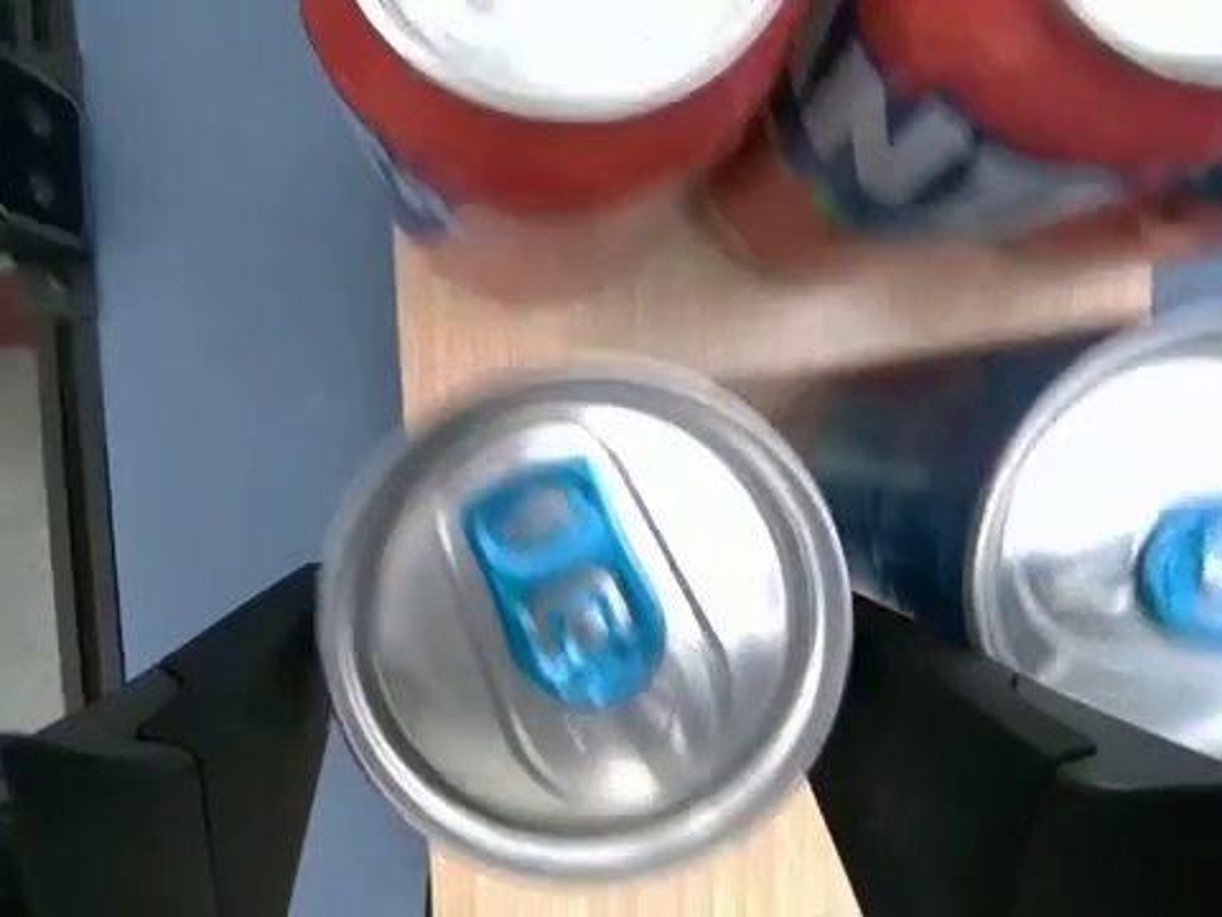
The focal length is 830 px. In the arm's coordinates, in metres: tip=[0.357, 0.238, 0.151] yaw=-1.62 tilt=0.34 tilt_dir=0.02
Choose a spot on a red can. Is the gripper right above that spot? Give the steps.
Red can: at (546, 113)
Going straight down, the gripper lands at: (577, 599)
Gap right in the image ≈ -0.006 m
Gap up in the image ≈ 0.058 m
Image right, in the arm's axes = (cos(yaw), sin(yaw)) = (cos(-1.62), sin(-1.62)) = (-0.049, -0.999)
Image up, in the arm's axes = (-sin(yaw), cos(yaw)) = (0.999, -0.049)
Move = gap right × image right + gap up × image up = -0.006 × (-0.049, -0.999) + 0.058 × (0.999, -0.049) = (0.058, 0.003) m
Target = tip + move = (0.357, 0.238) + (0.058, 0.003) = (0.415, 0.241) m
Distance to move = √(0.058² + 0.003²) = 0.058 m
Lined up (within 0.02 m)? 0.058 ≥ 0.02, so no
